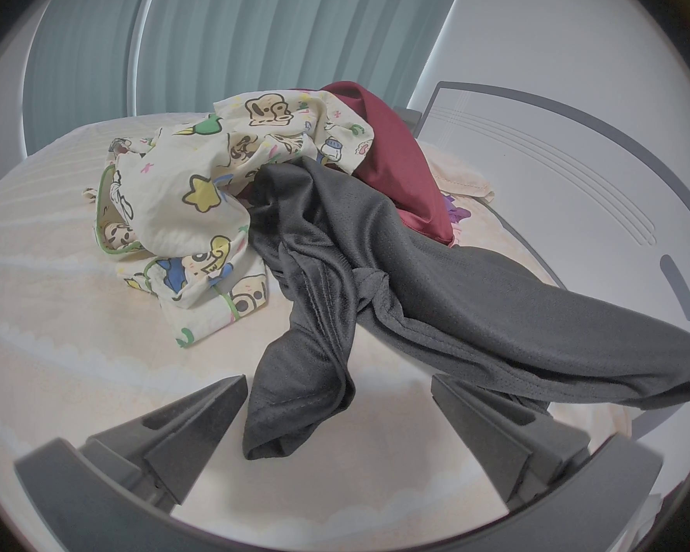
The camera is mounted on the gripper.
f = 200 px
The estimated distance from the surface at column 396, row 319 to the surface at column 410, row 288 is 0.020 m.
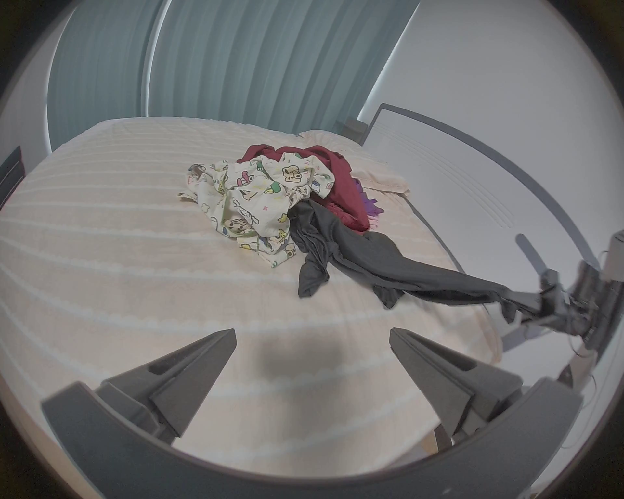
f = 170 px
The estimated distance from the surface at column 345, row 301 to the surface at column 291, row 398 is 0.176 m.
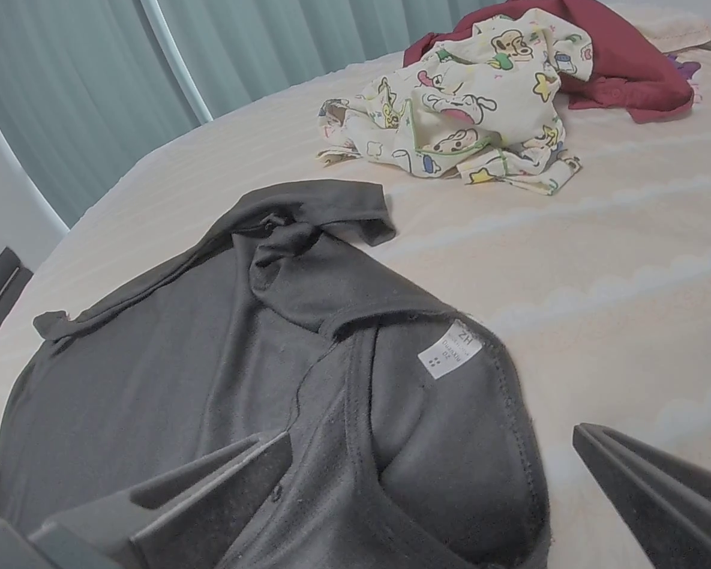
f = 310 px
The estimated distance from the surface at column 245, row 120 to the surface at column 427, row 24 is 0.958 m.
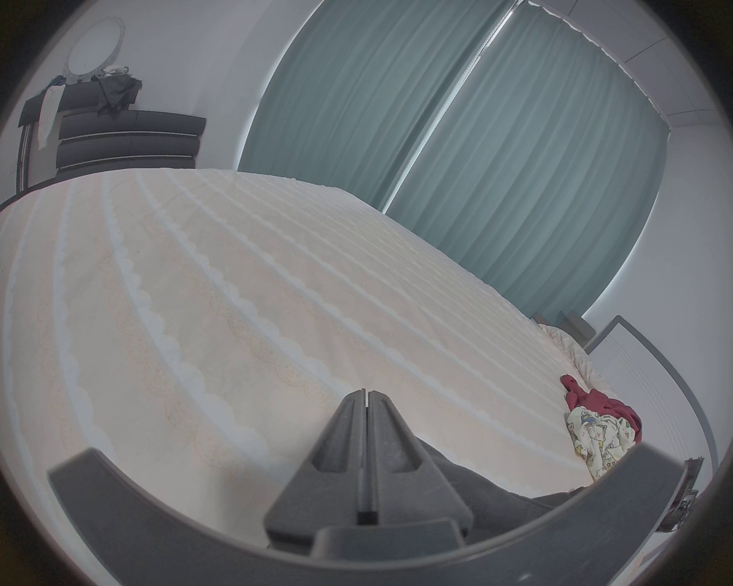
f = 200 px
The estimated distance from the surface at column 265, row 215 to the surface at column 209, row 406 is 0.348 m.
